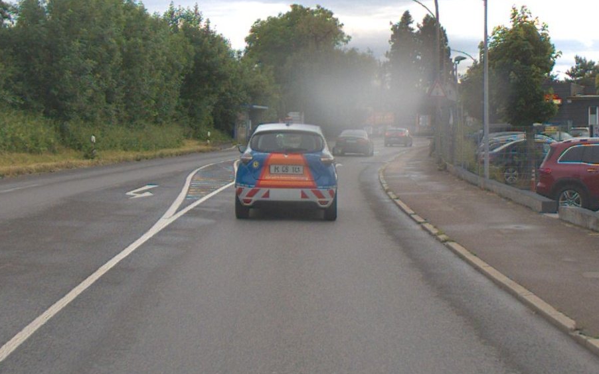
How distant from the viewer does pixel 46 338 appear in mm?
7550

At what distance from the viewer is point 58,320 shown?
26.6 feet

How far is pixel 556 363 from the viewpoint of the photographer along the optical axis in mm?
7064

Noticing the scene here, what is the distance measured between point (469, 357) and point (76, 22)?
38.7 metres

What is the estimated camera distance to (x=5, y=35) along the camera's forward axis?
41555 millimetres

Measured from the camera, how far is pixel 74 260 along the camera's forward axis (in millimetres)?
11535

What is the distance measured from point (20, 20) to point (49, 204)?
27470 millimetres

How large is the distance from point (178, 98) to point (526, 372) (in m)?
64.6

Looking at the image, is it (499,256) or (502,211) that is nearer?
(499,256)

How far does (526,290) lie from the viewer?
9.91 m

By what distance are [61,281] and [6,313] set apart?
1.82 m

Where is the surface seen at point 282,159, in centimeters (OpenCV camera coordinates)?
(-27, -42, 1697)

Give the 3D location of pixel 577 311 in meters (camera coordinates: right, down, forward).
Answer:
(2.24, 0.96, 8.78)

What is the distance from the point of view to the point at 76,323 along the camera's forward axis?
8.01m

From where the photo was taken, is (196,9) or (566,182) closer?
(566,182)

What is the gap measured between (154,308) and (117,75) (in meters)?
44.6

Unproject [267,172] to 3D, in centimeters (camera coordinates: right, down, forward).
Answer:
(-51, -23, 1693)

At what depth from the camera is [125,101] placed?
5519 centimetres

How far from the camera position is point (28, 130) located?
3822 centimetres

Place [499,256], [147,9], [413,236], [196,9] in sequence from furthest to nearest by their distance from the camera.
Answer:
[196,9] > [147,9] > [413,236] > [499,256]

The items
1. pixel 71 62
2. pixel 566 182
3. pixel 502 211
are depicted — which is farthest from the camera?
pixel 71 62

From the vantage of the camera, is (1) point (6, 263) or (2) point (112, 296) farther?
(1) point (6, 263)

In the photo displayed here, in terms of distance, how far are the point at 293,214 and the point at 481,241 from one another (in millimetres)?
5002
